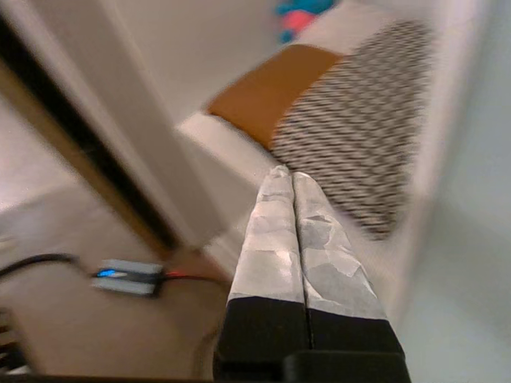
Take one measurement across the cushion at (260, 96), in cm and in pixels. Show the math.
Actual size ≈ 20.8 cm
Edges: (237, 127), (302, 45)
Size in the image = √((302 − 237)² + (127 − 45)²) = 105 px
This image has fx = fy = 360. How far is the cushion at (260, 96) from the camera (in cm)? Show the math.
Depth = focal length × actual size / size in the image = 360 × 20.8 / 105 = 71.3 cm
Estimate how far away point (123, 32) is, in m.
0.68
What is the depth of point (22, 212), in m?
1.53
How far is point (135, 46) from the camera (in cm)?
70.4
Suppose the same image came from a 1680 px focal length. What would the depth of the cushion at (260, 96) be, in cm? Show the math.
Depth = focal length × actual size / size in the image = 1680 × 20.8 / 105 = 332.8 cm
